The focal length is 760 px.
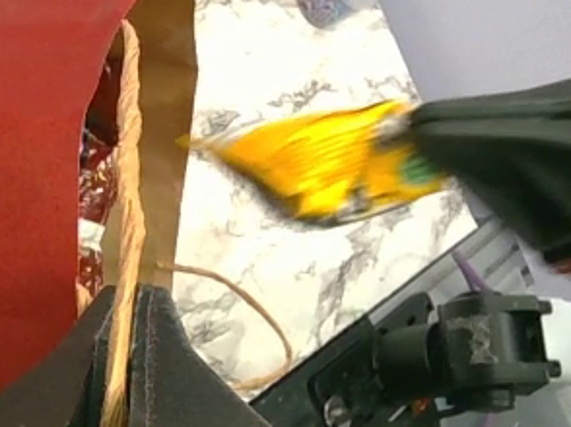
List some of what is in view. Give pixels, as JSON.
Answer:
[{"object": "twisted tan handle", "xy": [127, 148]}]

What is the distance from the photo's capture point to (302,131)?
0.269m

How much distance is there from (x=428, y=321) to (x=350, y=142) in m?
0.512

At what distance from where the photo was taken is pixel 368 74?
81.2 cm

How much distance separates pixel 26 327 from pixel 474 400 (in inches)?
20.02

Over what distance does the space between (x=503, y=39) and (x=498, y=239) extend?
0.221 metres

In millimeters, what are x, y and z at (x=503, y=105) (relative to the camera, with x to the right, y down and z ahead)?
(77, -39, 287)

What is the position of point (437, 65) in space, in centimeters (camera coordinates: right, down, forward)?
(16.9, -16.8, 89.4)

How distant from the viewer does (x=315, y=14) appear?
29.89 inches

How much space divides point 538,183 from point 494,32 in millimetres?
591

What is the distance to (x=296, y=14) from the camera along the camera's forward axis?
0.751 meters

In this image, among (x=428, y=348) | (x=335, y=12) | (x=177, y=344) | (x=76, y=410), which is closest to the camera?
(x=76, y=410)

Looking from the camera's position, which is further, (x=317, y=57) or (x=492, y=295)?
(x=317, y=57)

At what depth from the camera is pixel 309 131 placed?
0.881ft

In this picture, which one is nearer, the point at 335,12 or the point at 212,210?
the point at 212,210

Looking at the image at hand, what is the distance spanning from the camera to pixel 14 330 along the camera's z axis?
0.144 meters

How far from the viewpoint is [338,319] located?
67.3cm

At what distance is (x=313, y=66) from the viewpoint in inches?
29.39
